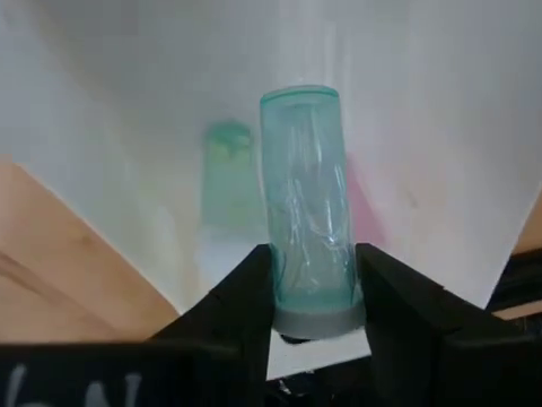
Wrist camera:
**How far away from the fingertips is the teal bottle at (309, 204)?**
20 millimeters in a straight line.

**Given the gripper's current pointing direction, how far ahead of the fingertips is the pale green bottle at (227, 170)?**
79 millimeters along the approach axis.

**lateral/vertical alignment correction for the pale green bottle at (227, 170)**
The offset is 38 millimeters left and 7 millimeters up.

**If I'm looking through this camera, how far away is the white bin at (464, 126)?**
Somewhere near 187 millimeters.

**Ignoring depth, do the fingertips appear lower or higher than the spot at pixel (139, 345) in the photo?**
In the photo, the fingertips appear higher than the spot at pixel (139, 345).

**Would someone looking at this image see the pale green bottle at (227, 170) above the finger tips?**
Yes.

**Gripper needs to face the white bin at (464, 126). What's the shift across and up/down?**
Move 82 millimeters right and 26 millimeters up to align with the white bin at (464, 126).

